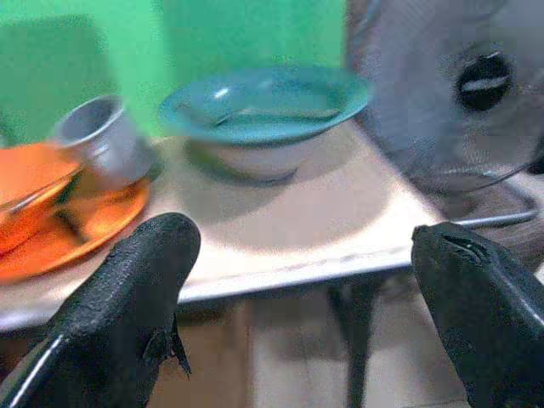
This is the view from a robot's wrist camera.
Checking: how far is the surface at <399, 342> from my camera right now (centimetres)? roughly 90.7 cm
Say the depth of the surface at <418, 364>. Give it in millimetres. roughly 860 mm
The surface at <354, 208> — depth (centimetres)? roughly 33.3 cm
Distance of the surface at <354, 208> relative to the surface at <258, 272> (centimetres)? roughly 11.7 cm
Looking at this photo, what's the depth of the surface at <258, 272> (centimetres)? roughly 27.3 cm
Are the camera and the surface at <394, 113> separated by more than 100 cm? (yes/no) no
